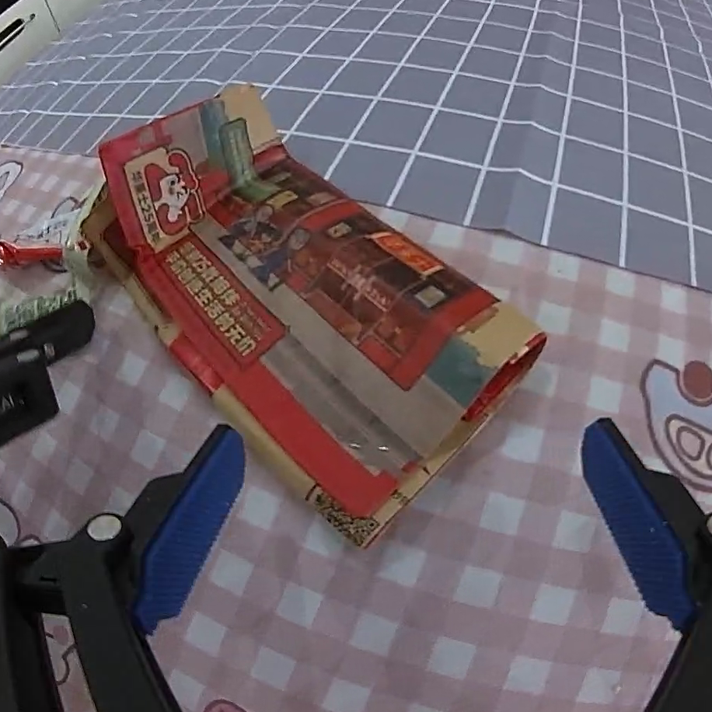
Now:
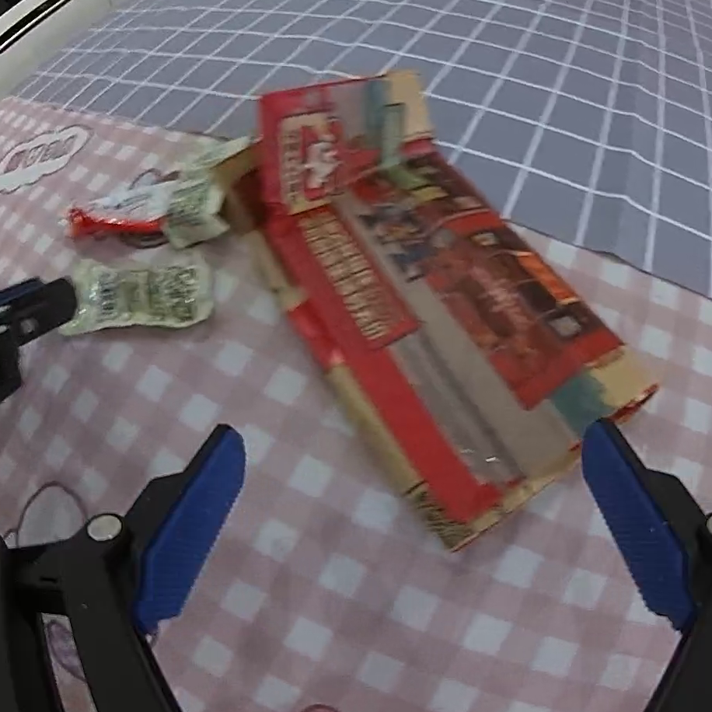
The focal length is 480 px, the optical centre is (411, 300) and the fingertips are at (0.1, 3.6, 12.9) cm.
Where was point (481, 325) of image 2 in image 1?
[345, 316]
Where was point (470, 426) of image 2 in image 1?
[353, 418]
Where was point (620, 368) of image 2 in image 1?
[494, 325]
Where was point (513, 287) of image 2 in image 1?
[370, 271]
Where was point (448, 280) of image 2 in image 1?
[308, 280]
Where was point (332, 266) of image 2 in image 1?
[199, 292]
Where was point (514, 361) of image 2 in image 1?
[383, 344]
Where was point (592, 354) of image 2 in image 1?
[463, 318]
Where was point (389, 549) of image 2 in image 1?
[272, 546]
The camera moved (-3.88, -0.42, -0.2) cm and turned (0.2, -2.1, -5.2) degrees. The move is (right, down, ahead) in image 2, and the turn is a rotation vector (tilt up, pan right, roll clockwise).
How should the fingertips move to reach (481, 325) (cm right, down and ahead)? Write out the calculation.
Same point in image 1: (345, 316)
Lens distortion: small
Without the rotation = (345, 316) rotated by (-0.2, 2.1, 5.2) degrees = (362, 312)
Parallax in x = 362 - 481 = -119 px
Pixels from centre = 362 - 411 = -49 px
Depth = (focal length * move right - pixels from centre * move ahead) / parallax = (480 * (-3.88) - (-49) * (-0.2)) / (-119) = (-1862.4 - 9.8) / (-119) = -1872.2 / (-119) = 15.7 cm
Right of the camera = (x - centre x) * depth / focal length = (481 - 411) * 15.7 / 480 = 2.3 cm
Down from the camera = (y - centre y) * depth / focal length = (325 - 300) * 15.7 / 480 = 0.8 cm
From the fingertips = (right, down, depth) - fingertips = (2.3, 0.8, 15.7) - (0.1, 3.6, 12.9) = (2.2, -2.8, 2.8) cm
Is that point where the fingertips would close? no
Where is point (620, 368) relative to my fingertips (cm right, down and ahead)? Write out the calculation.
Same point in image 1: (494, 325)
Lens distortion: too large to triangulate
Estimated depth: about 14.4 cm
Right of the camera: about 6.8 cm
Down from the camera: about 2.2 cm
From the fingertips = (right, down, depth) - fingertips = (6.8, 2.2, 14.4) - (0.1, 3.6, 12.9) = (6.7, -1.4, 1.5) cm
Is that point where the fingertips would close? no
